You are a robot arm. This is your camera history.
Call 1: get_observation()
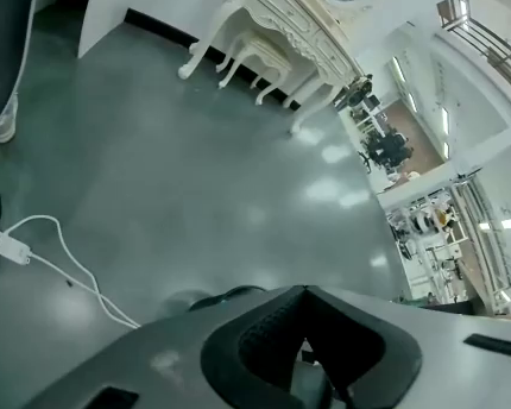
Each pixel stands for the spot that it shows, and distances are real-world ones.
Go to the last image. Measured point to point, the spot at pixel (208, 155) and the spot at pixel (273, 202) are 43 centimeters apart.
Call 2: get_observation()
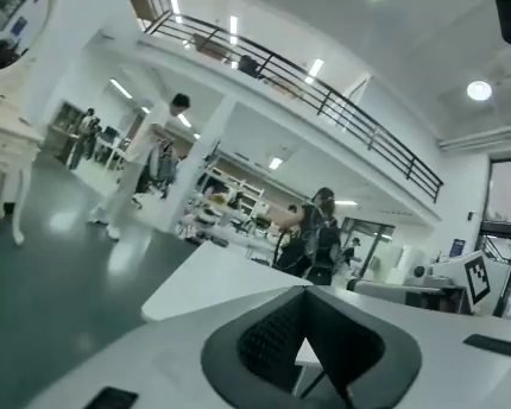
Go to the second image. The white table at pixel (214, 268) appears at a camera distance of 74 centimeters.
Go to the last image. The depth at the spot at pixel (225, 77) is 268 centimeters.
